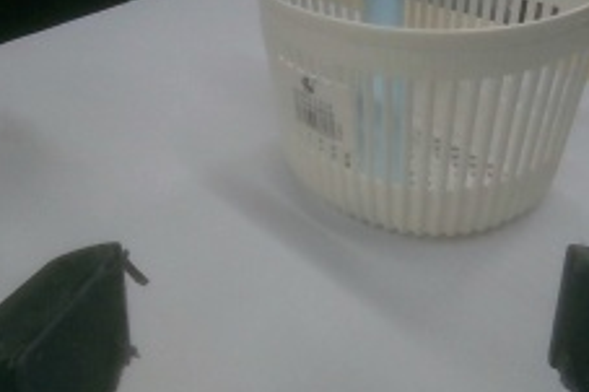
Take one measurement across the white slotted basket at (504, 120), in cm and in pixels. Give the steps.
Real size ≈ 13.2 cm
Edge pixels: (273, 80), (585, 80)
Size in the image = 585 - 273 = 312 px
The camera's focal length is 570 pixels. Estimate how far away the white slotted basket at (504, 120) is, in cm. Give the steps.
Distance from the camera = focal length · real size / size in the image = 570 · 13.2 / 312 = 24.1 cm
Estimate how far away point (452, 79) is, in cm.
20.6
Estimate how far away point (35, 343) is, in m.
0.066
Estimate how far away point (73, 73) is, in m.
0.443
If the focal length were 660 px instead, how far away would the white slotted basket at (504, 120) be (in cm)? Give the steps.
Distance from the camera = focal length · real size / size in the image = 660 · 13.2 / 312 = 27.9 cm
